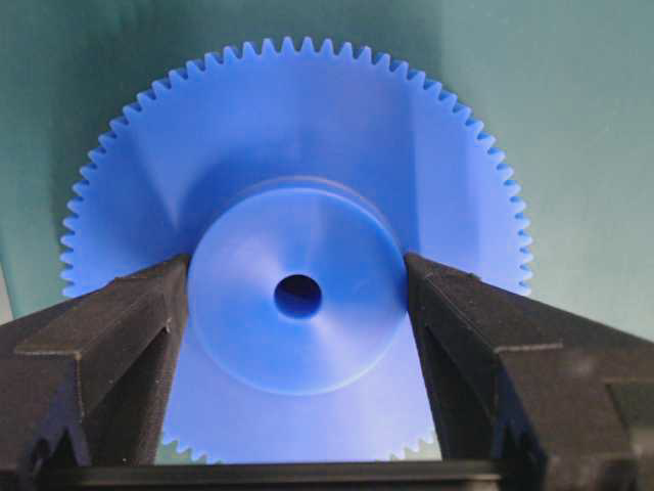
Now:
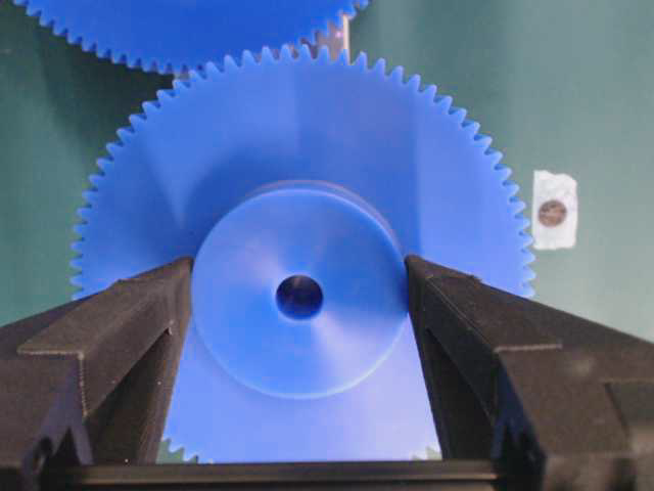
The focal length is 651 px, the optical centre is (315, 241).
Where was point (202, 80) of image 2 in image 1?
moved
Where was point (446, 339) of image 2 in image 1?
on the gripper
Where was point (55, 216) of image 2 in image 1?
out of view
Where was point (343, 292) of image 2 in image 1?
moved
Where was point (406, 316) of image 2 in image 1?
moved
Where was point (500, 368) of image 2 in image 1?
on the gripper
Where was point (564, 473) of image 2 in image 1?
on the gripper
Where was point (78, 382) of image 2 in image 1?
on the gripper
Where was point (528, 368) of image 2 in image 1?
on the gripper
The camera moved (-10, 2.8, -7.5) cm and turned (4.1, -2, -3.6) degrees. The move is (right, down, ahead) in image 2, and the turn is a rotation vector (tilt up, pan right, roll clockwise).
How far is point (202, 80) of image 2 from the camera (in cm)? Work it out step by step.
Match in image 1: it moved, so can't triangulate
Estimated depth ≈ 16.0 cm
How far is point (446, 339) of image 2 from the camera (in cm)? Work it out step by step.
Match in image 1: it moves with the camera, so can't triangulate
Estimated depth ≈ 12.4 cm
